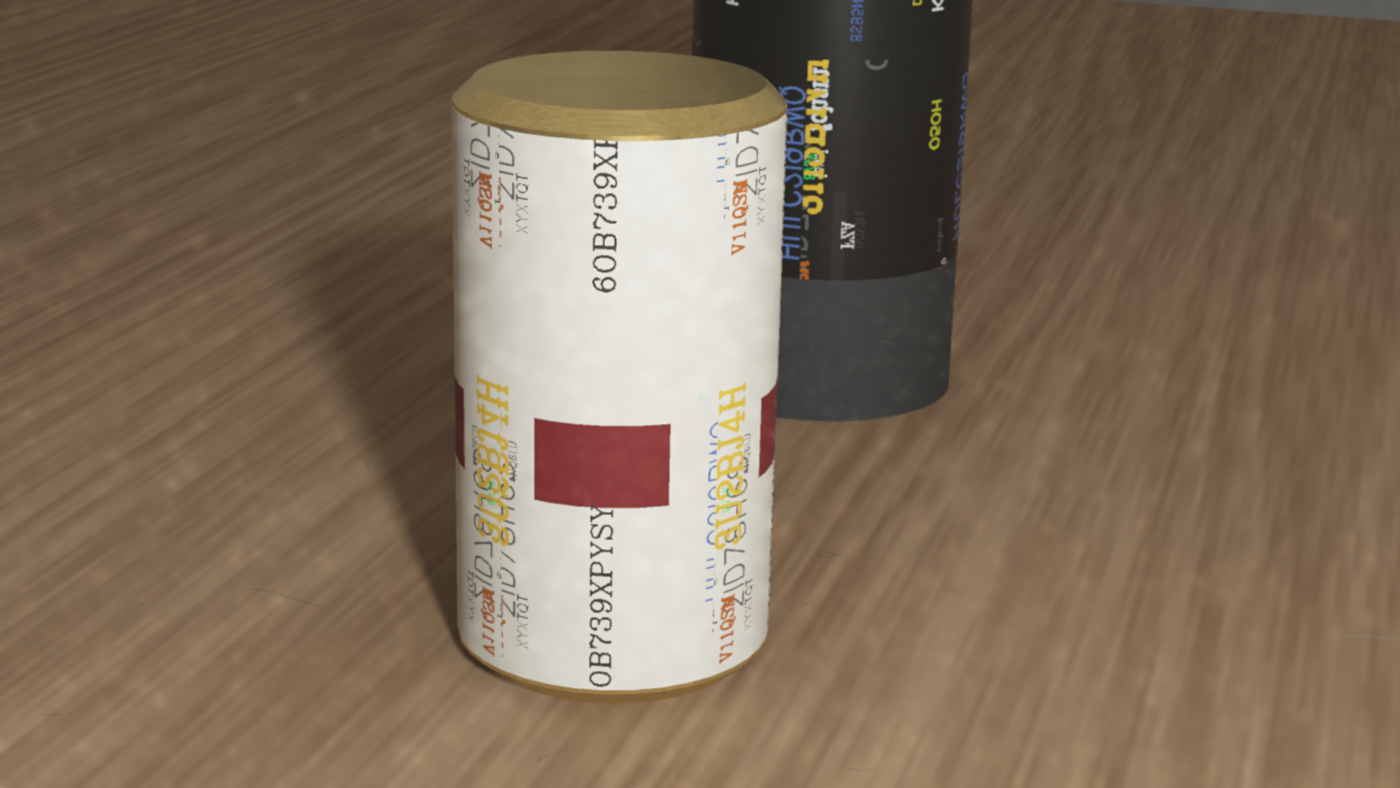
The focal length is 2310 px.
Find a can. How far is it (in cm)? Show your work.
Pixel: (616, 368)
Edges: (619, 51), (619, 702)
Apparent size = 702 − 51 = 651 px
True size ≈ 13.2 cm
Depth = focal length × true size / apparent size = 2310 × 13.2 / 651 = 46.8 cm
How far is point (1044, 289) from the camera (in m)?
0.756
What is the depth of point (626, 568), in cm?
45.4
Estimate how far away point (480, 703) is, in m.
0.467
